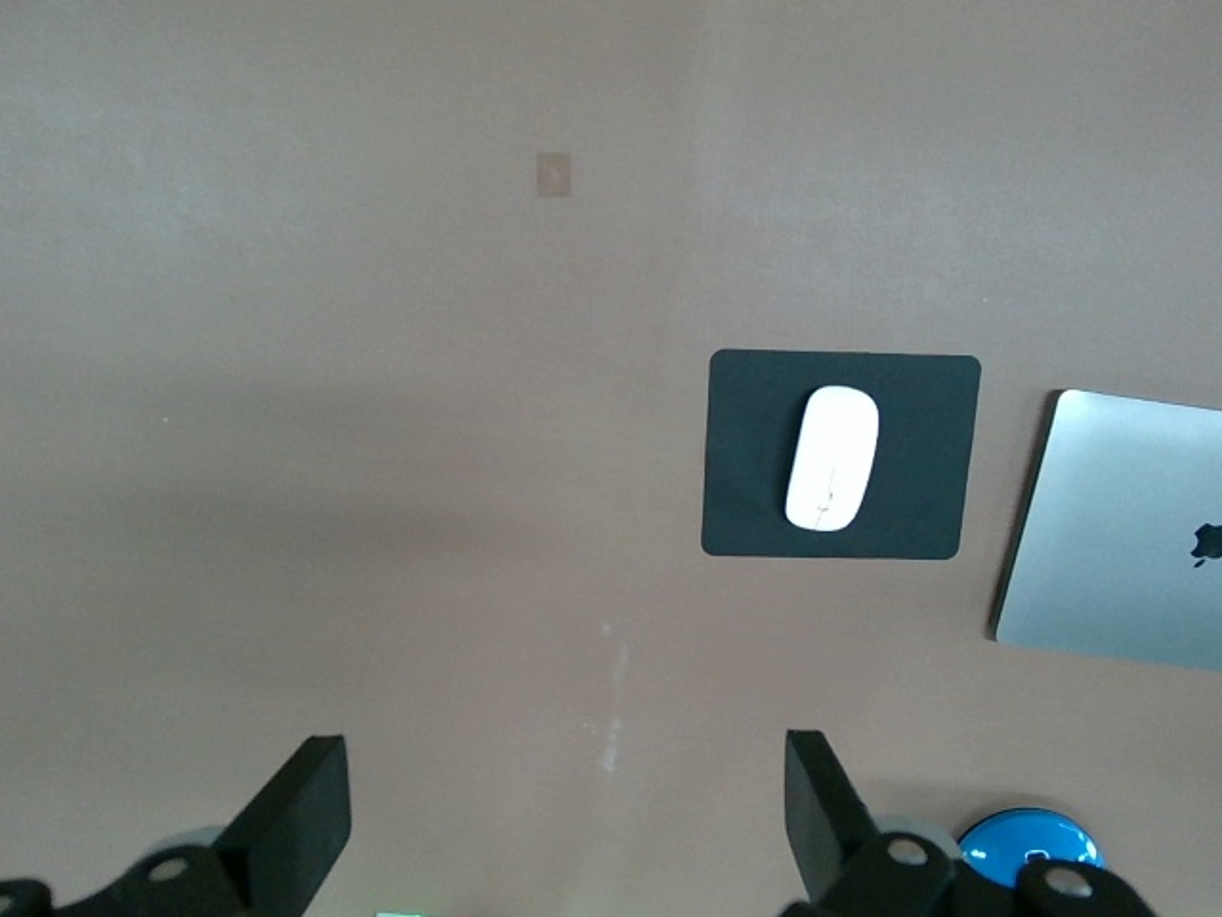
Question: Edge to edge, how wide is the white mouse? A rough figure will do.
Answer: Approximately 0.06 metres.

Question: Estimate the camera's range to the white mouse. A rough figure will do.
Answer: Roughly 0.55 metres.

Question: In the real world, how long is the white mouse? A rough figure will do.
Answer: close to 0.11 metres

